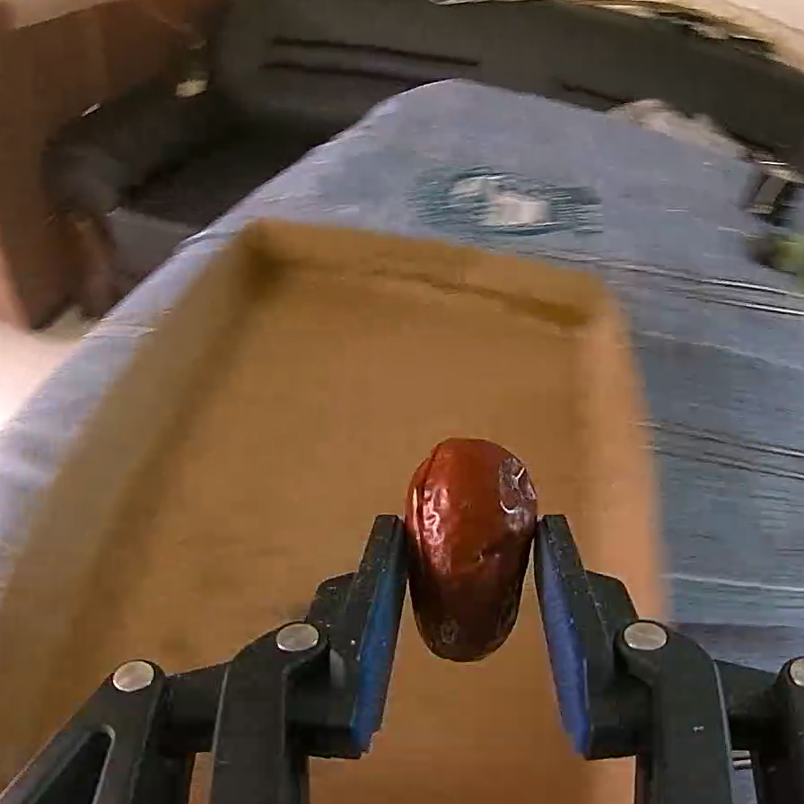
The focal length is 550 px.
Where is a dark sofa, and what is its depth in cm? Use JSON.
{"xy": [474, 43], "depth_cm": 114.8}
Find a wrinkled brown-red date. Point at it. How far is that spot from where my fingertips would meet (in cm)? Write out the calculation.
Where the fingertips would meet: at (470, 531), depth: about 13.1 cm
Wrinkled brown-red date: at (472, 554), depth: about 9.8 cm
Ahead = object depth - fingertip depth = 9.8 - 13.1 = -3.3 cm
Right of the fingertips: about 0.0 cm
Down from the fingertips: about -0.4 cm
Distance = sqrt(ahead^2 + right^2 + down^2) = sqrt((-3.3)^2 + 0.0^2 + (-0.4)^2) = 3.3 cm
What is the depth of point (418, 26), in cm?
115.2
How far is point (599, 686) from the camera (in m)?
0.068
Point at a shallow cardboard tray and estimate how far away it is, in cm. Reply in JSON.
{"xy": [187, 448], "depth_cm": 20.9}
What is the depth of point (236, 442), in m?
0.216
